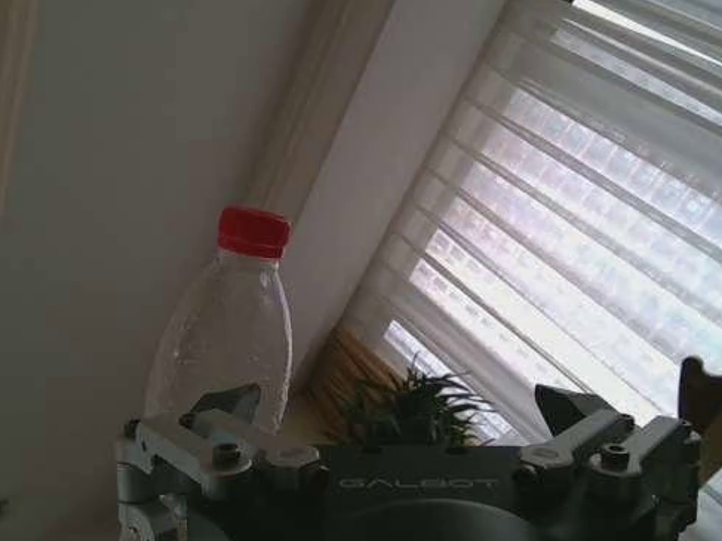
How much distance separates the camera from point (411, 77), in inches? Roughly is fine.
86 in or so.
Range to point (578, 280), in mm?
Around 2430 mm.
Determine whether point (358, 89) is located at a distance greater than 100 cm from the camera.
yes
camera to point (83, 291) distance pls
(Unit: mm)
Around 2048 mm.
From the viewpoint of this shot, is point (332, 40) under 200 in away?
yes
